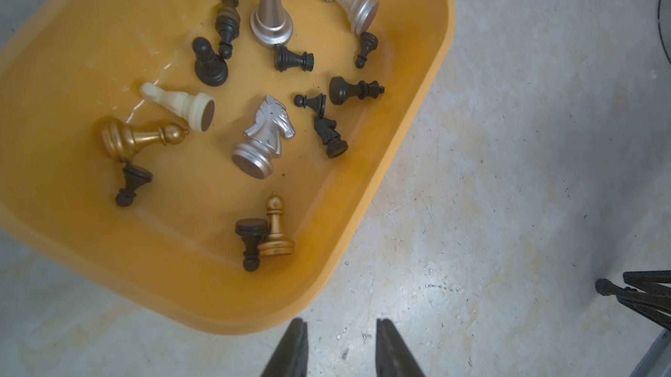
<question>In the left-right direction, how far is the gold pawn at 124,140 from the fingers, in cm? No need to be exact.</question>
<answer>12 left</answer>
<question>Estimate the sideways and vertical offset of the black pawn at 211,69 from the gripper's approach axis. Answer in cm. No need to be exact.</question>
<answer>8 left and 7 up</answer>
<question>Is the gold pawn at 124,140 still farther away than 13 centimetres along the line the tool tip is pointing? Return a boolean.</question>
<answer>False</answer>
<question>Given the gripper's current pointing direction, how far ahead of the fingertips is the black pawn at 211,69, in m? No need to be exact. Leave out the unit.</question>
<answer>0.12</answer>
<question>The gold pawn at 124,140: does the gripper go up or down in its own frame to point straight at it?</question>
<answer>up</answer>
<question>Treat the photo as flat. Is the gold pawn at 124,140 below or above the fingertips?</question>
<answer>Above</answer>
